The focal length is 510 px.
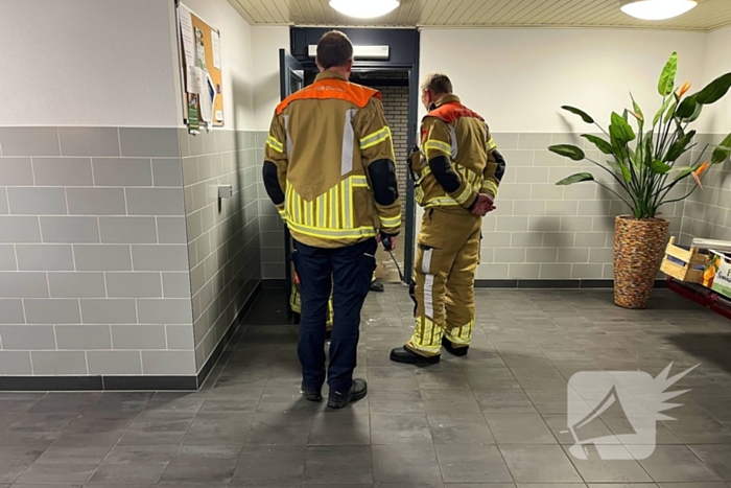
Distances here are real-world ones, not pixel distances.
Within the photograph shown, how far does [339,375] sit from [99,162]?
1.50 meters

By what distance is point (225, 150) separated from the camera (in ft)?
10.7

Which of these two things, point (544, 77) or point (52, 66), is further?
point (544, 77)

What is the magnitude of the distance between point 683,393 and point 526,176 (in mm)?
2165

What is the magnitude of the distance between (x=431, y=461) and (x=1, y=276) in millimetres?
2207

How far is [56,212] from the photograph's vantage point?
2.40 metres

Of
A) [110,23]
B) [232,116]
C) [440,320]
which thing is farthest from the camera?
[232,116]

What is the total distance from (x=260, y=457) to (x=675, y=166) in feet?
13.5

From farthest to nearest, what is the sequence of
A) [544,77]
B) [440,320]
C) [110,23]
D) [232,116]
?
[544,77] > [232,116] > [440,320] > [110,23]

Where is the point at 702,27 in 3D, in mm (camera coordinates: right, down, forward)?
(2669, -1713, 4055)

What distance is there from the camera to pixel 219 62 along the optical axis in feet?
10.1

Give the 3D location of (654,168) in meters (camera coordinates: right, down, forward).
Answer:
(2.09, -0.55, 3.71)

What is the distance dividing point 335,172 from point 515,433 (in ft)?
4.65

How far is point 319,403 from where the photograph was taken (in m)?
2.53

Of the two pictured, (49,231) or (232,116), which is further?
(232,116)

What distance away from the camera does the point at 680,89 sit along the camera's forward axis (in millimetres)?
4090

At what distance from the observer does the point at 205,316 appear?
2.76 m

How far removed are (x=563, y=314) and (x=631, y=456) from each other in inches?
71.7

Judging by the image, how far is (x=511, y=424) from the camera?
2.37 m

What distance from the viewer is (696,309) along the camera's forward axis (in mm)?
3967

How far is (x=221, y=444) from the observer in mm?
2188

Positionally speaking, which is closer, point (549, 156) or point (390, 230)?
point (390, 230)

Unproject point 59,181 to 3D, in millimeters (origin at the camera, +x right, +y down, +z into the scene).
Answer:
(-1416, -289, 2363)
